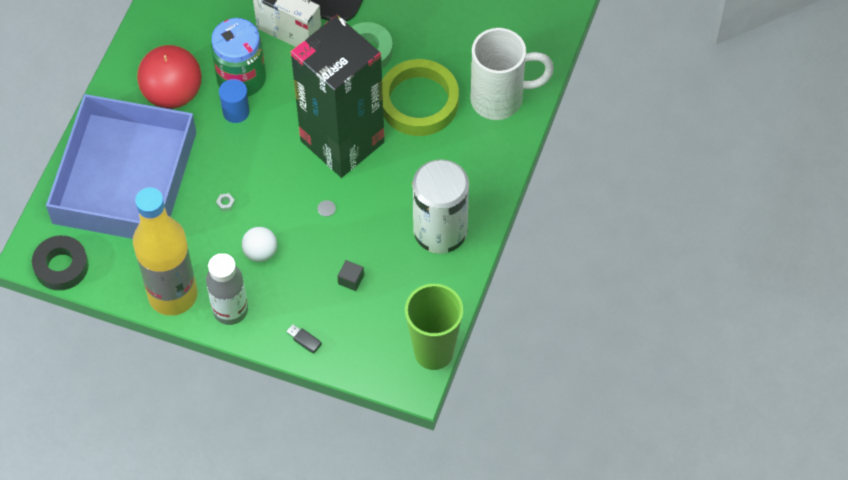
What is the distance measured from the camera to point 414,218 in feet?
7.909

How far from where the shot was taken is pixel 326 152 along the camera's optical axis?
8.124 ft

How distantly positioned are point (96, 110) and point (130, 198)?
0.130 m

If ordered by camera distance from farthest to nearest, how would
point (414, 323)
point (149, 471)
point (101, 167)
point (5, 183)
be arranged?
1. point (5, 183)
2. point (149, 471)
3. point (101, 167)
4. point (414, 323)

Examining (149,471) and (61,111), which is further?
(61,111)

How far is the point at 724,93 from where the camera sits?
352.8 cm

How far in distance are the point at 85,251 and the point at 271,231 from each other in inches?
8.90

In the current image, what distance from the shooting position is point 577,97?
3.525m

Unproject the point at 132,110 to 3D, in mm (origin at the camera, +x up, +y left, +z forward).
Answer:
(162, 364, 2508)

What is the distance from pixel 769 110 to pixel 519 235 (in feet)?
1.663

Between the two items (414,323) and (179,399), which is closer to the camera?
(414,323)

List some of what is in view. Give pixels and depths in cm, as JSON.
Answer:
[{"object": "cube", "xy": [350, 275], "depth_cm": 240.6}, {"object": "box", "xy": [288, 19], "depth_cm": 254.1}]

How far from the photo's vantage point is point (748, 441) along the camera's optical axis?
3217 millimetres

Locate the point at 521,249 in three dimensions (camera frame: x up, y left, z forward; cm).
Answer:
(-1.6, -16.4, 338.2)

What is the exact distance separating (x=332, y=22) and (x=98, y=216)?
1.213ft

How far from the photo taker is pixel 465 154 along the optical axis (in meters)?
2.514

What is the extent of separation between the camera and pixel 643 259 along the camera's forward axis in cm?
337.3

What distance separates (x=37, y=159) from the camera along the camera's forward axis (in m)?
3.468
